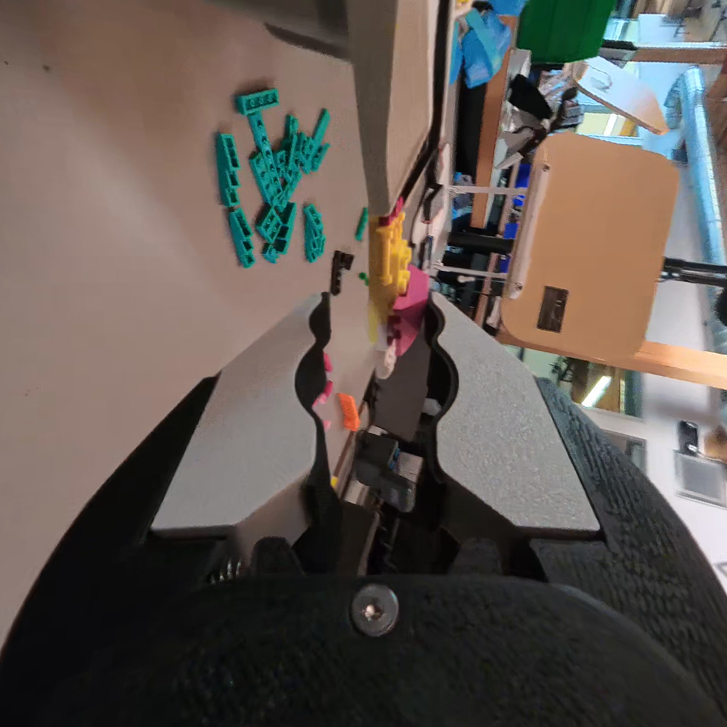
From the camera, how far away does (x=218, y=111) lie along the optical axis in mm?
181

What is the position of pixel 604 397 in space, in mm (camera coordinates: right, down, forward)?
(2663, 348, 4366)

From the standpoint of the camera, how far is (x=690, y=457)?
3581 mm

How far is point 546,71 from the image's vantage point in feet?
2.374

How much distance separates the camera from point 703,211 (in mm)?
3896

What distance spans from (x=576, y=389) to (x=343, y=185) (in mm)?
4906

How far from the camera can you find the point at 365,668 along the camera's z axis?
1.90 inches

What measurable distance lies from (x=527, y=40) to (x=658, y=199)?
0.343 metres

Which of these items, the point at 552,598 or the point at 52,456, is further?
the point at 52,456

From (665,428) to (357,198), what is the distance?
4.499m

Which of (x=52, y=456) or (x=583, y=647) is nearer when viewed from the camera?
(x=583, y=647)

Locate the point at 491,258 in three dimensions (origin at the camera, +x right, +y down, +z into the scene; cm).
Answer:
(69.1, -58.2, 209.2)

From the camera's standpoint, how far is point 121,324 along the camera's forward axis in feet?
0.545

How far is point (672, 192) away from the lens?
599 millimetres

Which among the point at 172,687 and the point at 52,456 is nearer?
the point at 172,687

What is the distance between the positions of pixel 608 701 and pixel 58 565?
0.241 feet

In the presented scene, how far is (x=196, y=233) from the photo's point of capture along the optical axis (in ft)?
0.622

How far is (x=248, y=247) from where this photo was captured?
222 millimetres

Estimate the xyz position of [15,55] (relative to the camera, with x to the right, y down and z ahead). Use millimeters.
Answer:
(-97, -87, 109)

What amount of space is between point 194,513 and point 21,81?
134 millimetres
